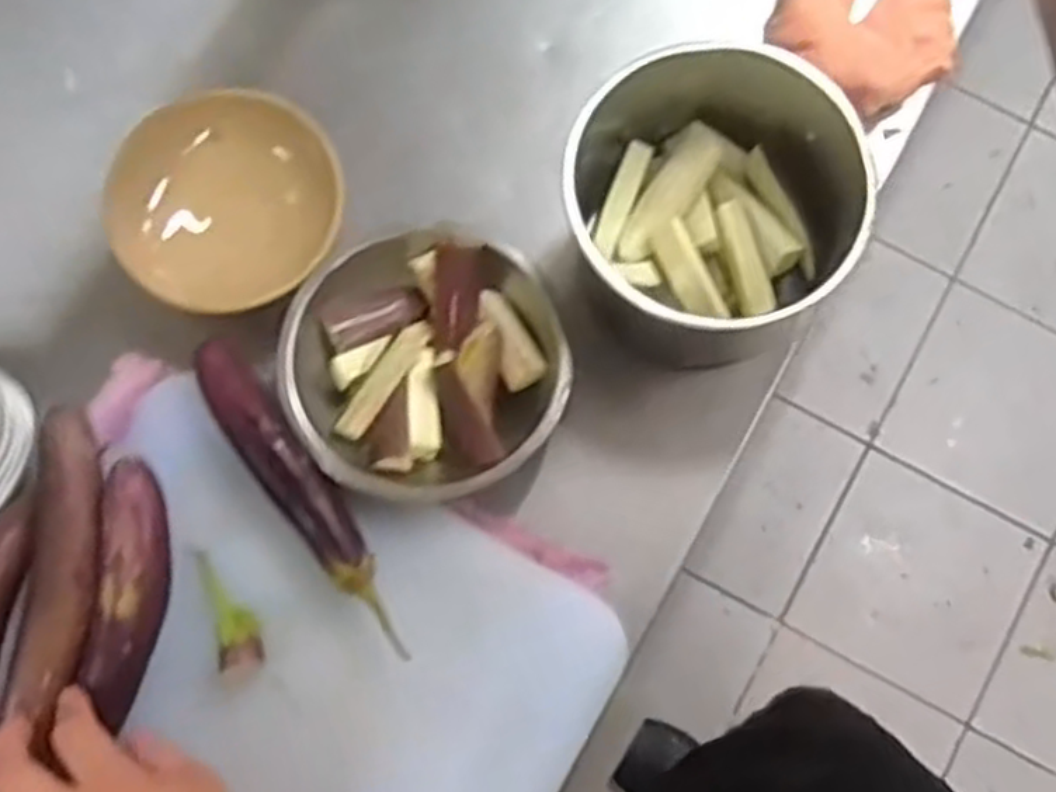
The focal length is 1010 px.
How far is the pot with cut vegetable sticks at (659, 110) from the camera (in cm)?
64.2
